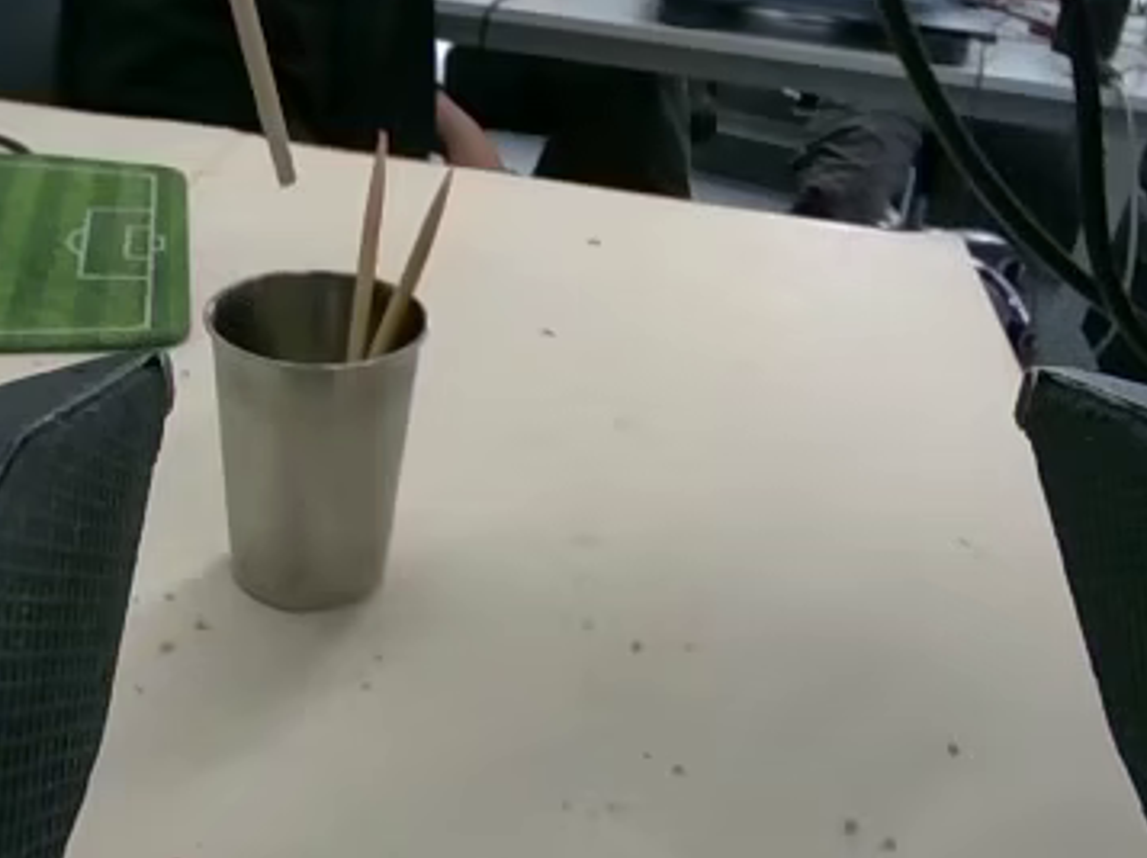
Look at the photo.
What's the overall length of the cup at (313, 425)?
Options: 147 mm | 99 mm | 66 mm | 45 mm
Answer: 99 mm
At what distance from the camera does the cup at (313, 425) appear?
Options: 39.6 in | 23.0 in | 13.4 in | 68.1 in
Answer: 13.4 in
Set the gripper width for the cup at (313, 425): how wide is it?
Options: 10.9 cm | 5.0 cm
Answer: 5.0 cm
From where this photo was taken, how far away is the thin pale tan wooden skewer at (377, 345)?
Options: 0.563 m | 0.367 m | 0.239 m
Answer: 0.367 m
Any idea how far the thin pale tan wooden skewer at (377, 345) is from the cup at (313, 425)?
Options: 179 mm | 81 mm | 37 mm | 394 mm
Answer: 37 mm
